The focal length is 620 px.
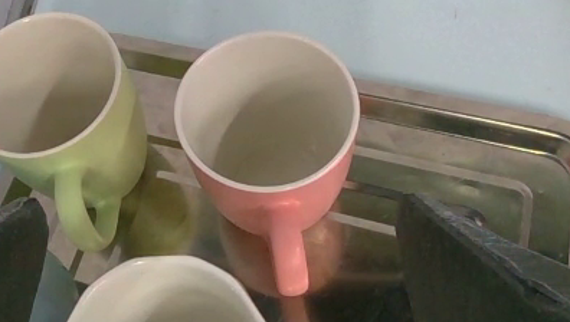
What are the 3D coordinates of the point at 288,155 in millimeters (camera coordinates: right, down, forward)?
(1, -3, 375)

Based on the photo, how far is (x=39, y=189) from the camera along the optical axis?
0.304 metres

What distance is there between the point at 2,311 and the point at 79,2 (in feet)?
1.188

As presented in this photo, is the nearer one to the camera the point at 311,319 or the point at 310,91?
the point at 310,91

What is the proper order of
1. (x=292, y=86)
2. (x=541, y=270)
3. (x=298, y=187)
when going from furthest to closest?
1. (x=292, y=86)
2. (x=298, y=187)
3. (x=541, y=270)

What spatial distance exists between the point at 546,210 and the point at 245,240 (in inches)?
6.60

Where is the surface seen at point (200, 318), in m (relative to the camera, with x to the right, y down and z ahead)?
(-0.039, 0.072, 0.285)

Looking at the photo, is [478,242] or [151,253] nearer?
[478,242]

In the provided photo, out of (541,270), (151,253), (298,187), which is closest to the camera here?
(541,270)

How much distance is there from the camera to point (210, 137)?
1.064 feet

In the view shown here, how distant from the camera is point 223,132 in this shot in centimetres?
34.1

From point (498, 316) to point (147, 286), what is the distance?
0.571 ft

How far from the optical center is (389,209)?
36.3 cm

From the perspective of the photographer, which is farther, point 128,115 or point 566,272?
point 128,115

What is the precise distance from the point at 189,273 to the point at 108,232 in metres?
0.095

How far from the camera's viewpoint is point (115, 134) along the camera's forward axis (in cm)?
29.4

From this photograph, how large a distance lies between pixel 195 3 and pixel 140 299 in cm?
24.4

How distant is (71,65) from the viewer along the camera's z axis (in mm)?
330

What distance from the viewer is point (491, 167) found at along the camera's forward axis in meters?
0.370

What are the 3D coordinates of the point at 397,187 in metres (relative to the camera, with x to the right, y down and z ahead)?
(0.064, 0.015, 0.368)

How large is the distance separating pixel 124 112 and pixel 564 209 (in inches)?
9.64

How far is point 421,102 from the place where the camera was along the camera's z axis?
38.5 cm

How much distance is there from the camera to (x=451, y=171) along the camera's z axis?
0.370 meters
